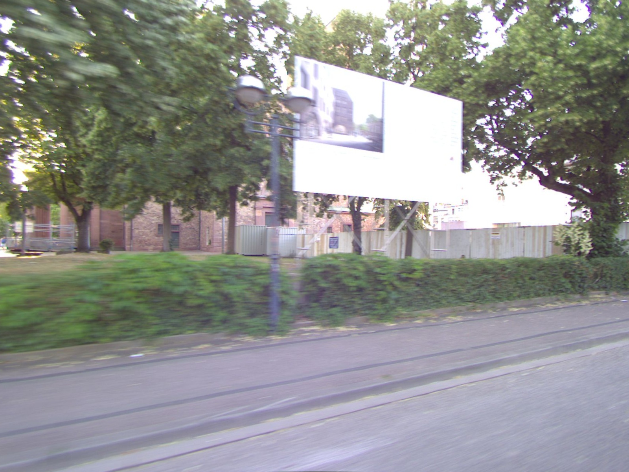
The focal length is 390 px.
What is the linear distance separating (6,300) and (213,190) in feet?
39.0

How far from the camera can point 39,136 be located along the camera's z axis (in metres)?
33.1

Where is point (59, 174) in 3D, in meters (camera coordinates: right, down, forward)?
(-21.27, -4.90, 32.59)

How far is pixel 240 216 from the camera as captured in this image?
4767 cm

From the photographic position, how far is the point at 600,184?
12.7 m

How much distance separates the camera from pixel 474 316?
24.4 feet

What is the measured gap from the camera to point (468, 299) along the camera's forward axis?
8.42 metres

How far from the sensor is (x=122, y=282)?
498cm

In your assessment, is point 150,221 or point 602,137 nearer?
point 602,137

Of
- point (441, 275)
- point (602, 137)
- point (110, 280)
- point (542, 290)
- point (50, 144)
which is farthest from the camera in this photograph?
point (50, 144)

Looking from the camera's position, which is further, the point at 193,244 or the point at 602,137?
the point at 193,244

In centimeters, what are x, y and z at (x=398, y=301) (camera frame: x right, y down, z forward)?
(164, 123, 752)

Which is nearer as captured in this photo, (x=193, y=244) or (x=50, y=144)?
(x=50, y=144)

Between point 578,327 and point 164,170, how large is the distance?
1181cm

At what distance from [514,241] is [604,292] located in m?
5.72

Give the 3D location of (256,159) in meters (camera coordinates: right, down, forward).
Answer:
(-2.05, -2.61, 13.79)

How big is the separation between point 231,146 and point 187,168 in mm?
1715

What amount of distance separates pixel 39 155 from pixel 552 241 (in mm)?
32761

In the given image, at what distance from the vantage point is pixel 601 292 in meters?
10.8

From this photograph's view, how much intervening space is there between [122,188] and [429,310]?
976cm

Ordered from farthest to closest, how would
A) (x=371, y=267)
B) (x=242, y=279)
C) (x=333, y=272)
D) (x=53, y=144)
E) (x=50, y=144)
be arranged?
(x=53, y=144) > (x=50, y=144) > (x=371, y=267) > (x=333, y=272) > (x=242, y=279)

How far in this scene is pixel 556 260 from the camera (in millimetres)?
9972

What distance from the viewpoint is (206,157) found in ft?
44.3
